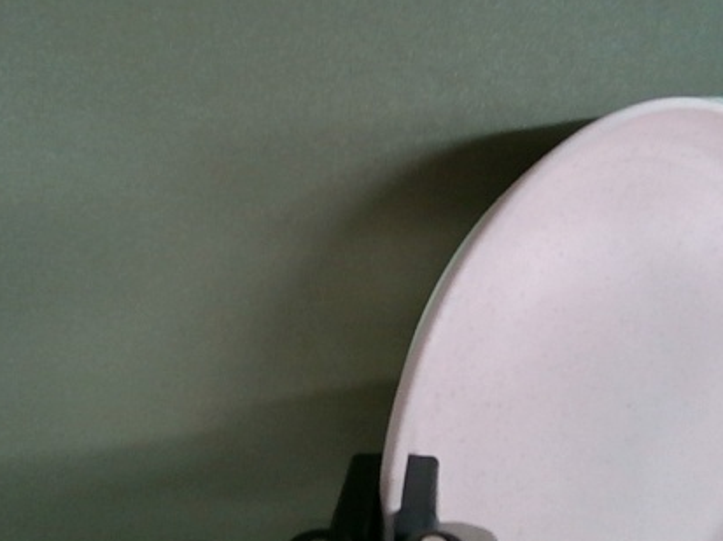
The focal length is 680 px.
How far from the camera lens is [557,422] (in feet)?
0.605

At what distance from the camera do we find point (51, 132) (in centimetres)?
17.6

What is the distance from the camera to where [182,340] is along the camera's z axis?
0.628ft

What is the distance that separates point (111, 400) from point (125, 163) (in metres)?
0.063

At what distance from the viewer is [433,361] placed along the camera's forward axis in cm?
16.3

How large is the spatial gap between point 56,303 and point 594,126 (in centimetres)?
14.3

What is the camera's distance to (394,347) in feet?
0.670

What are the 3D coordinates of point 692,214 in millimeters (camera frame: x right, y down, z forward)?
(93, -16, 181)

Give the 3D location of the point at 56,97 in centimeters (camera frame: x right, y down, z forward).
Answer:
(-7.5, -4.3, 17.5)

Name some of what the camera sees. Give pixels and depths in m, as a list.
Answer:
- pink plate (659, 380): 0.193 m

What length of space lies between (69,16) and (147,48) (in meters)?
0.019

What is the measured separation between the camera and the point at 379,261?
199 mm

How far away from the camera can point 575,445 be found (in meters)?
0.188

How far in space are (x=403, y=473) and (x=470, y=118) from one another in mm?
104

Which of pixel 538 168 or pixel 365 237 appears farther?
pixel 365 237

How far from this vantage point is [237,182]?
18.7cm

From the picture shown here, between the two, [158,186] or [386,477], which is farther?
[158,186]

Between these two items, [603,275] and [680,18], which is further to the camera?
[680,18]
